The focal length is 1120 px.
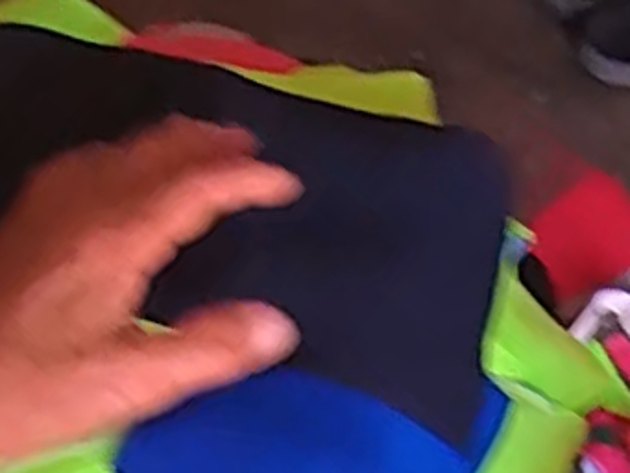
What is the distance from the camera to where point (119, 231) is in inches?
14.32

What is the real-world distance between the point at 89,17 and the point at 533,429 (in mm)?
278

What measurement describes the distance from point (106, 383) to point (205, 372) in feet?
0.106

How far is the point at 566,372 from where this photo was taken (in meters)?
0.476

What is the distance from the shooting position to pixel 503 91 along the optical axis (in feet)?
3.650

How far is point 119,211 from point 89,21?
0.625 ft

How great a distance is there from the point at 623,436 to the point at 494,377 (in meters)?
0.498

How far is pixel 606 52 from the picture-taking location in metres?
1.139

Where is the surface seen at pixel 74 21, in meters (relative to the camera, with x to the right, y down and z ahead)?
(-0.110, -0.098, 0.533)

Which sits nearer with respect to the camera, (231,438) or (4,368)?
(4,368)

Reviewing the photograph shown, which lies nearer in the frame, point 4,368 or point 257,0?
point 4,368

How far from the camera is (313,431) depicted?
0.388 metres

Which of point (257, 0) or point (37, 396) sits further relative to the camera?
point (257, 0)

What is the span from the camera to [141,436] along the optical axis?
1.236 ft

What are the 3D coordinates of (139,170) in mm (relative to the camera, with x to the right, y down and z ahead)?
(-60, -22, 391)

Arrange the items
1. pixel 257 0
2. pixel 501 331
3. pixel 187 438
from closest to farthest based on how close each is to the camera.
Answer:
pixel 187 438, pixel 501 331, pixel 257 0

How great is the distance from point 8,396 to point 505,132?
80.5 cm

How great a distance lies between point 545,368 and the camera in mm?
462

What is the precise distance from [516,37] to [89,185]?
834 millimetres

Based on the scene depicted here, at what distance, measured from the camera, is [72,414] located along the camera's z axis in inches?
13.64

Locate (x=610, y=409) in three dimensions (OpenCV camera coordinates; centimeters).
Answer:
(24.0, 14.0, 88.9)

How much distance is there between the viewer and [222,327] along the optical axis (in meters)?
0.364

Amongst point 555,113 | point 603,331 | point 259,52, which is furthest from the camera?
point 555,113
